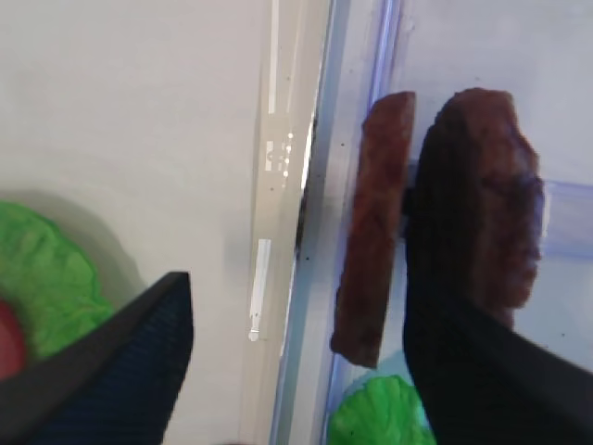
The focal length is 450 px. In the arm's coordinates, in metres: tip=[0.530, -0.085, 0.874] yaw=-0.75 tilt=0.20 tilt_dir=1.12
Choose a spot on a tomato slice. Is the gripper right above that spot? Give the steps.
Tomato slice: at (13, 352)
Going straight down, the gripper lands at: (307, 226)
Error right in the image ≈ -0.120 m
Error up in the image ≈ -0.047 m
Image right, in the arm's axes = (cos(yaw), sin(yaw)) = (cos(-0.75), sin(-0.75)) = (0.732, -0.682)
Image up, in the arm's axes = (-sin(yaw), cos(yaw)) = (0.682, 0.732)
Move = error right × image right + error up × image up = -0.120 × (0.732, -0.682) + (-0.047) × (0.682, 0.732) = (-0.120, 0.047) m
New position = tip + move = (0.530, -0.085) + (-0.120, 0.047) = (0.410, -0.038) m
Distance to move = √((-0.120)² + 0.047²) = 0.129 m
Lined up (within 0.02 m)? 0.129 ≥ 0.02, so no
